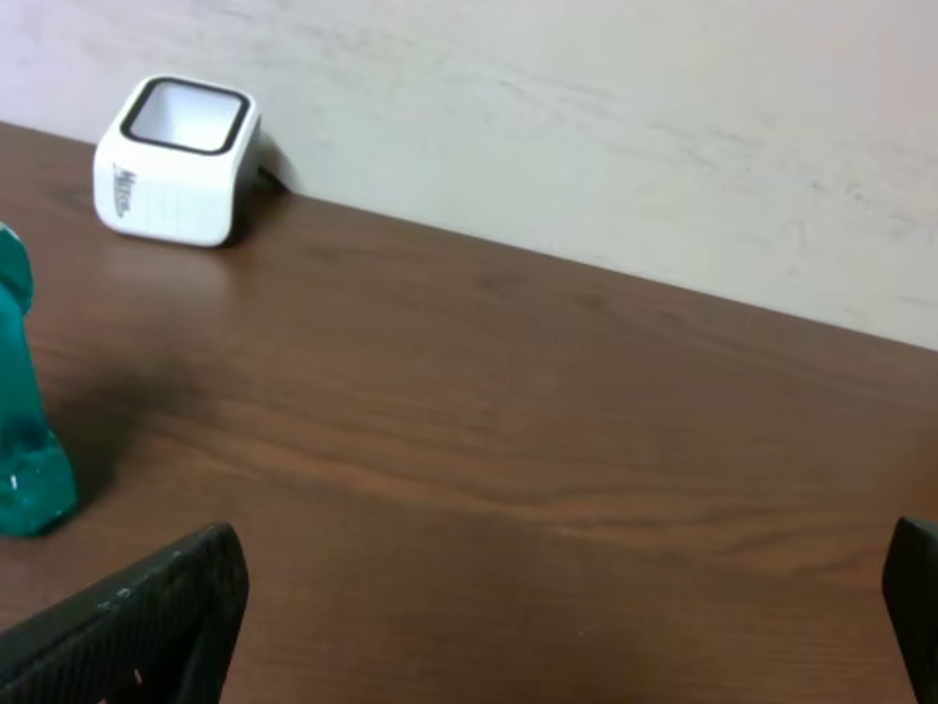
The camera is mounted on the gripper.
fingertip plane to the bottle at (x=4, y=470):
11.2 centimeters
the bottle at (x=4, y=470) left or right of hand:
Left
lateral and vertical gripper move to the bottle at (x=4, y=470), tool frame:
19.7 centimeters to the left, 6.1 centimeters down
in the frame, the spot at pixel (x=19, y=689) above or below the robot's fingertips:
Below
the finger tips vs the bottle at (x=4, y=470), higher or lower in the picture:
Lower
